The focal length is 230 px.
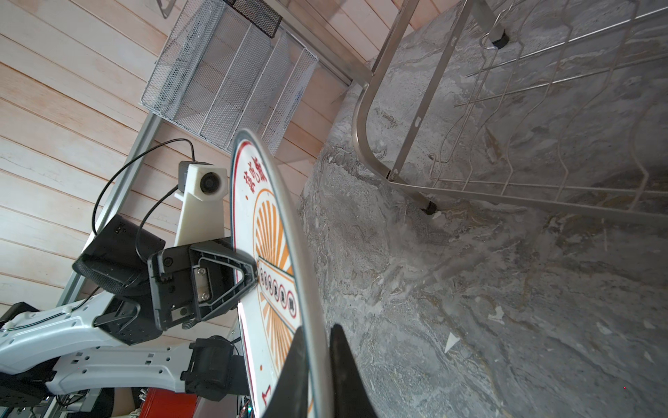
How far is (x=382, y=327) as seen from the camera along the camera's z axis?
302 millimetres

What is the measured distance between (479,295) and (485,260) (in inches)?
1.26

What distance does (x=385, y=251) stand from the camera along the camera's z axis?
348mm

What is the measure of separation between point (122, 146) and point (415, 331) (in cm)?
76.4

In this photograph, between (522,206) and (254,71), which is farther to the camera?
(254,71)

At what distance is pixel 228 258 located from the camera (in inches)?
8.02

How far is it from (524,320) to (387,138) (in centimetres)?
34.2

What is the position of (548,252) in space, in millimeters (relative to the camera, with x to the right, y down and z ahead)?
(190, 36, 193)

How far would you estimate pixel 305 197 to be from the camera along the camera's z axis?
2.326 feet

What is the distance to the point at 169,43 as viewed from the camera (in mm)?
538

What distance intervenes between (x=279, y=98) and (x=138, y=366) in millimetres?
622

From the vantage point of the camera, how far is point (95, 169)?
595 millimetres

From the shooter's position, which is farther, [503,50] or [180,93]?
[180,93]

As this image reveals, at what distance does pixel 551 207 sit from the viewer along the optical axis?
0.660 ft

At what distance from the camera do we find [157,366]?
39.5 cm

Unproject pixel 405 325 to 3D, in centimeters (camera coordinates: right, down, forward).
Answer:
(10.1, 13.1, 27.6)

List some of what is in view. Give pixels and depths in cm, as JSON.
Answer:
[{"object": "plate", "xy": [267, 223], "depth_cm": 16.3}]

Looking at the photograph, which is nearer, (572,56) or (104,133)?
(572,56)
